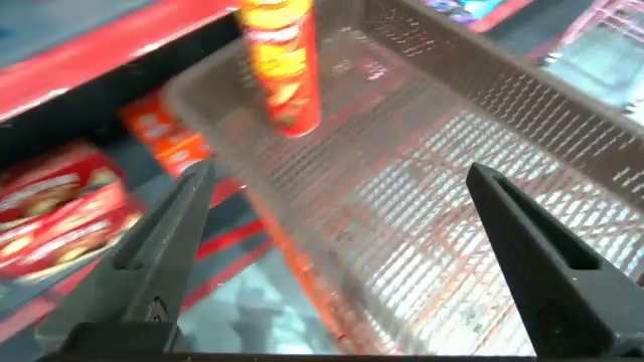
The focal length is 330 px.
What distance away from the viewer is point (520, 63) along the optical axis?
0.386m

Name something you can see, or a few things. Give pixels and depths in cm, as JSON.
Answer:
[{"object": "tray", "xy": [454, 151], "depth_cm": 41.3}, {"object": "can", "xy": [285, 65], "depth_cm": 30.7}]

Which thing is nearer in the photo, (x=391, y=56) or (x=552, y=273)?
(x=552, y=273)

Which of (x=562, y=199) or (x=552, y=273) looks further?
(x=562, y=199)

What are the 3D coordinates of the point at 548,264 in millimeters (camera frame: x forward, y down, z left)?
(80, 21, -55)

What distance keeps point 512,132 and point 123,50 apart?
1.524ft

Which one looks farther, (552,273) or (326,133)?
(326,133)

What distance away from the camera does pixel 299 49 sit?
298 mm

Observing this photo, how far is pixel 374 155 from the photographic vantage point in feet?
1.349

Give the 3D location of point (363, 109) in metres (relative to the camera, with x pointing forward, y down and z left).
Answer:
(0.439, -0.096, -0.054)

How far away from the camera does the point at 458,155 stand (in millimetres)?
411

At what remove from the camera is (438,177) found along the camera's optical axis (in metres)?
0.399

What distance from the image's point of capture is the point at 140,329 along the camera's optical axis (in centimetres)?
6.3

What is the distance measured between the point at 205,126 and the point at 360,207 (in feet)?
0.650

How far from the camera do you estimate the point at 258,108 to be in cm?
43.1

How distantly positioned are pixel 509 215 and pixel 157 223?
0.100 metres

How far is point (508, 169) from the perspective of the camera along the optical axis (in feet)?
1.323

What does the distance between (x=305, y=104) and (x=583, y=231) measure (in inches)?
13.52
